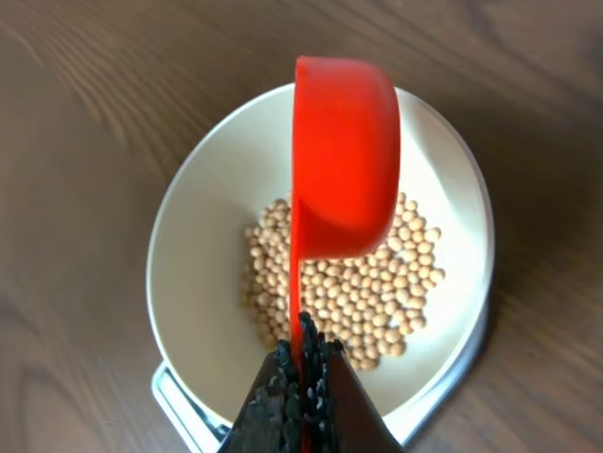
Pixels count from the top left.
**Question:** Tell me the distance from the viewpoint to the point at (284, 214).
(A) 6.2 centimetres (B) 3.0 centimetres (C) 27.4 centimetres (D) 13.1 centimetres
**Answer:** C

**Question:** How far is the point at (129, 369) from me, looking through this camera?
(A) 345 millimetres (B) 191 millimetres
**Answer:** A

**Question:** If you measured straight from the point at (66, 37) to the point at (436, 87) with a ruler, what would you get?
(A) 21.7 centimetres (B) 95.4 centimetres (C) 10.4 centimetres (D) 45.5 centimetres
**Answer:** D

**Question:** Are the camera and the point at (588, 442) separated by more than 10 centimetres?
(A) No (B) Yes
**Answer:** B

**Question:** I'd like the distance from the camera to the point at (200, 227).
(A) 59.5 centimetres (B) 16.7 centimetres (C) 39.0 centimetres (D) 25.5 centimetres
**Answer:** D

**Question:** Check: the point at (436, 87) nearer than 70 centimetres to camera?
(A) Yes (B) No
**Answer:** A

